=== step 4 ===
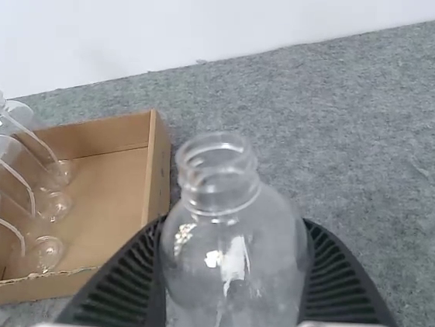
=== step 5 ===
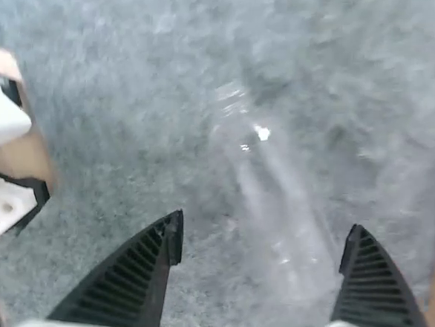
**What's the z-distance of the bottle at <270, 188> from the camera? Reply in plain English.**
0.197 m.

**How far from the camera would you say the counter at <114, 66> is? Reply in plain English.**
0.179 m or so.

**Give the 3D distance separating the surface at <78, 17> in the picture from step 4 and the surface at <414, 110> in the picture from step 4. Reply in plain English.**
Estimated: 0.392 m.

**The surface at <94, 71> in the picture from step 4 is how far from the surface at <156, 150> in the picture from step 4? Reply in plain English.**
Looks like 0.216 m.

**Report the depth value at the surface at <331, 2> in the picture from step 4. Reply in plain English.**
Around 0.412 m.

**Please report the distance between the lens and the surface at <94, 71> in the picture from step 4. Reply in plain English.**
Depth: 0.477 m.

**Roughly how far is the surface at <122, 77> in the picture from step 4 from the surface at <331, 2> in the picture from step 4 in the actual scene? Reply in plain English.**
The distance is about 0.287 m.

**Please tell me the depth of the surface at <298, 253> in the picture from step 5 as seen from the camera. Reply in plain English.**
Looks like 0.206 m.

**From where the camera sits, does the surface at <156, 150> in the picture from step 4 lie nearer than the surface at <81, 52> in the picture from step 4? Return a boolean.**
True

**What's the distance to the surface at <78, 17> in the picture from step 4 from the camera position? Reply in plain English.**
About 0.415 m.

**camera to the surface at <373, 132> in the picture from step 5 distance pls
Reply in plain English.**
Depth: 0.199 m.

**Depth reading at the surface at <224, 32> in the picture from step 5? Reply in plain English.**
I'd say 0.183 m.

